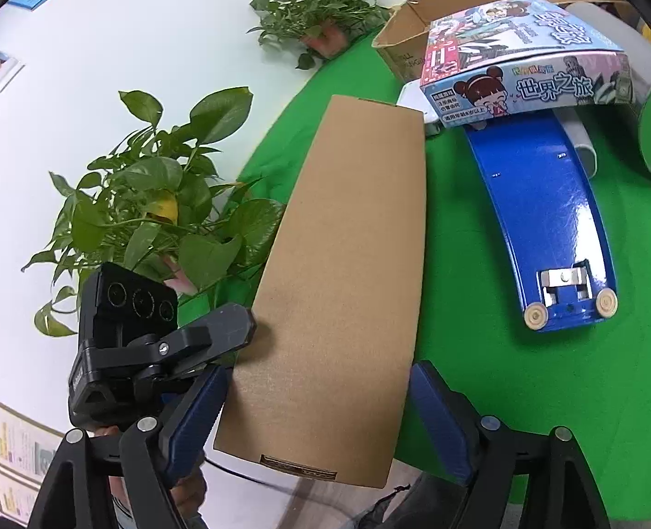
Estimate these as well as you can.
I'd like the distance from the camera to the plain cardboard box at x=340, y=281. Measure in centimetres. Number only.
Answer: 13.3
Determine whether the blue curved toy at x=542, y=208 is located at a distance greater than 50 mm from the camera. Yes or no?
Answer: Yes.
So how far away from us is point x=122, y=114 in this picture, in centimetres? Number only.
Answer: 55.2
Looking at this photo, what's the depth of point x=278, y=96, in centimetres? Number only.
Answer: 91.2
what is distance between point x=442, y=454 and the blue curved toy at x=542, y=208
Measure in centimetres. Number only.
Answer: 11.9
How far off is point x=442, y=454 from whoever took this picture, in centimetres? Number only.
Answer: 7.2
